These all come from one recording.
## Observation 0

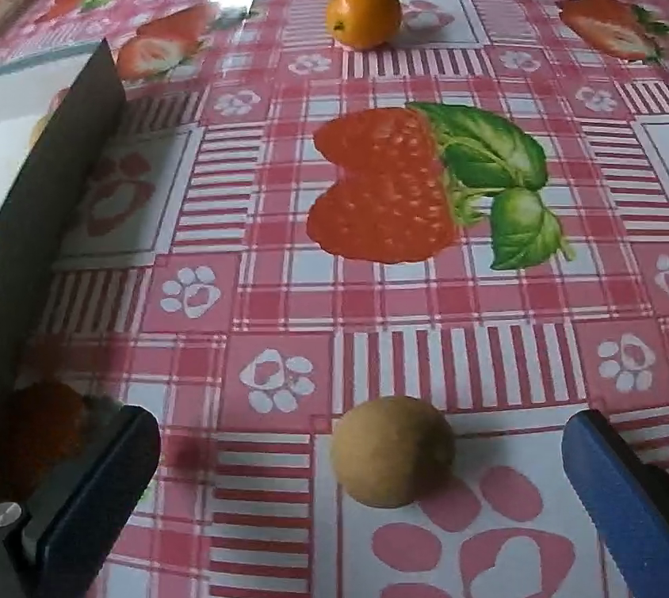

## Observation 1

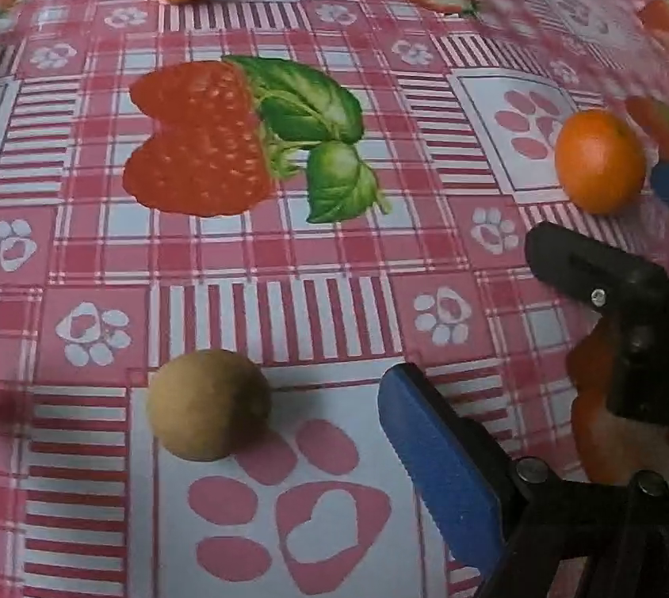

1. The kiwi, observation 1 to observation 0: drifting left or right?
right
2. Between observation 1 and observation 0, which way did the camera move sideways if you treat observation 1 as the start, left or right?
left
